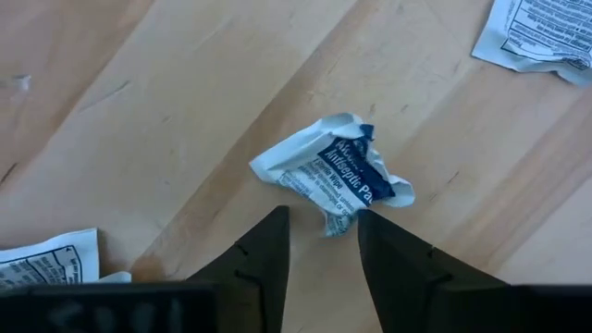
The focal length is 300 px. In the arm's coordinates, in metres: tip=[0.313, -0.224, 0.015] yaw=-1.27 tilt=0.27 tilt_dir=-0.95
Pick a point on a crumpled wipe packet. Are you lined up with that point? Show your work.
Crumpled wipe packet: pixel (335, 173)
Spot straight below the gripper: (323, 218)
Gap right in the picture ≈ 0.003 m
Gap up in the picture ≈ 0.019 m
Picture right, in the arm's axes = (cos(yaw), sin(yaw)) = (cos(-1.27), sin(-1.27)) = (0.296, -0.955)
Picture up, in the arm's axes = (-sin(yaw), cos(yaw)) = (0.955, 0.296)
Move = gap right × picture right + gap up × picture up = 0.003 × (0.296, -0.955) + 0.019 × (0.955, 0.296) = (0.019, 0.003) m
Target = tip + move = (0.313, -0.224) + (0.019, 0.003) = (0.332, -0.221) m
Distance to move = √(0.019² + 0.003²) = 0.019 m
Lined up (within 0.02 m)? 0.019 < 0.02, so yes
